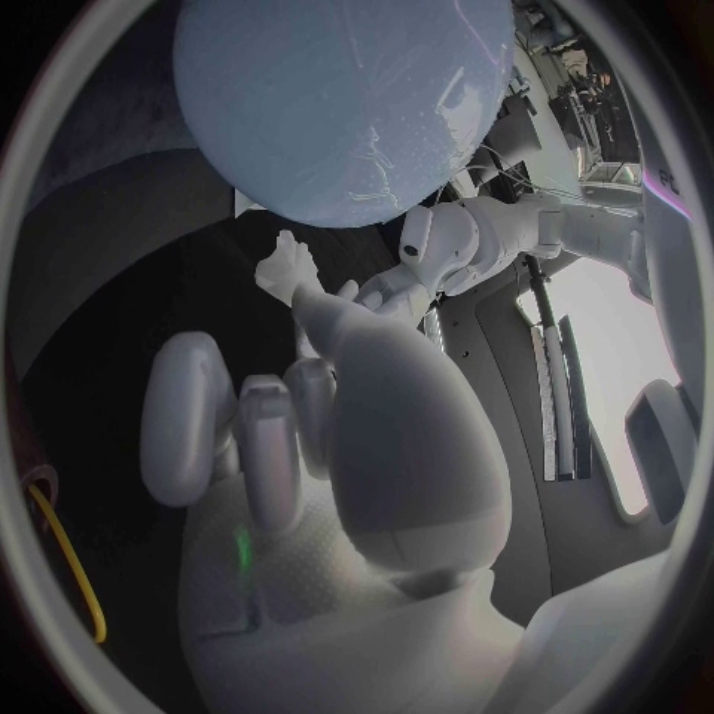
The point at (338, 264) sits 128.8 cm from the camera.
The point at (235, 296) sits 61.9 cm from the camera.
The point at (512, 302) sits 166.6 cm from the camera.
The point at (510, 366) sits 139.1 cm from the camera.
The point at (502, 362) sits 149.3 cm from the camera.
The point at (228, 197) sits 24.8 cm from the camera.
